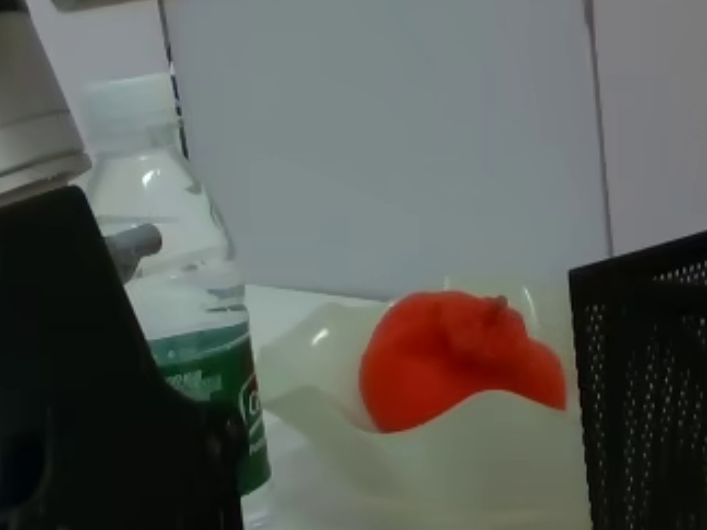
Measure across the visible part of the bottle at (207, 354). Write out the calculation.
True span ≈ 16.4 cm
Edges: (109, 83), (268, 519)
Span in pixels = √((268 − 109)² + (519 − 83)²) = 464 px
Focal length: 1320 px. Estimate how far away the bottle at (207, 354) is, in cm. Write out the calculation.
Distance = focal length × true span / span in pixels = 1320 × 16.4 / 464 = 46.7 cm
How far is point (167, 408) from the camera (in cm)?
32.5
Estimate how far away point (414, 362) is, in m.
0.538
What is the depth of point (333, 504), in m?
0.530
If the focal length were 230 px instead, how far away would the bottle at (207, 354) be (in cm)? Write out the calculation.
Distance = focal length × true span / span in pixels = 230 × 16.4 / 464 = 8.1 cm
